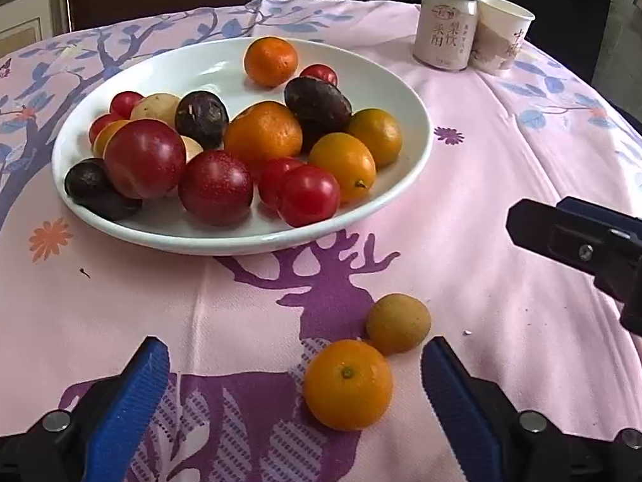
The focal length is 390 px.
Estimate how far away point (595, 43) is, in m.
0.981
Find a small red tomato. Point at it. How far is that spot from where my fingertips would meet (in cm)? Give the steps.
Where the fingertips would meet: pixel (293, 344), depth ≈ 13.1 cm
Small red tomato: pixel (311, 193), depth ≈ 17.3 cm
Ahead = object depth - fingertip depth = 17.3 - 13.1 = 4.2 cm
Right of the fingertips ≈ 0.8 cm
Down from the fingertips ≈ -5.7 cm
Distance = √(ahead² + right² + down²) = √(4.2² + 0.8² + (-5.7)²) = 7.1 cm
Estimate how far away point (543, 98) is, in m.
0.340
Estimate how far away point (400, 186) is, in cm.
18.8
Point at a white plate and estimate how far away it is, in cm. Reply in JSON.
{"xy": [213, 67], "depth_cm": 32.2}
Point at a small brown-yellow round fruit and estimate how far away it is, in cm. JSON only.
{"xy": [399, 321], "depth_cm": 15.7}
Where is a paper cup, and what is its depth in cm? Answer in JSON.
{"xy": [505, 21], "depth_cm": 32.1}
